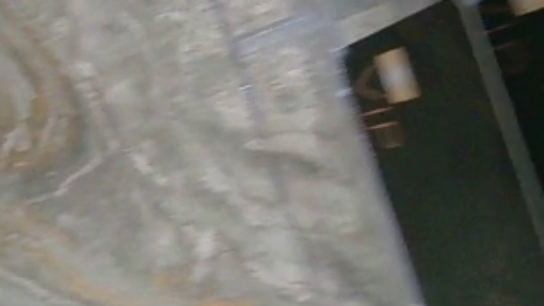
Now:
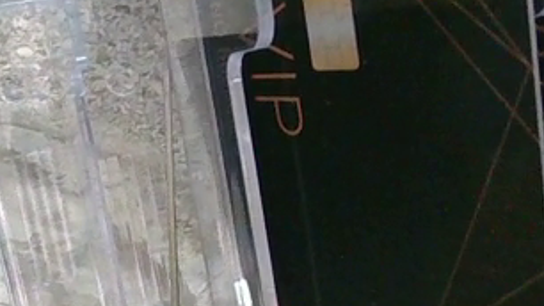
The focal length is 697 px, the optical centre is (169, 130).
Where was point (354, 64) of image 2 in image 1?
out of view
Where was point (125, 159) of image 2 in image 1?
hidden
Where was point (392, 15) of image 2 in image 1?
out of view
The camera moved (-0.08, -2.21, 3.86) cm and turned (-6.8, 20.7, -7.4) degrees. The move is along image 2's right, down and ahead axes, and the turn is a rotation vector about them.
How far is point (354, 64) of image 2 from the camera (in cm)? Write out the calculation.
In image 1: out of view, so can't triangulate
Depth by eye: about 8.8 cm
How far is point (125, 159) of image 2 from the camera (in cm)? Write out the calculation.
In image 1: hidden, so can't triangulate
Depth by eye: about 16.3 cm
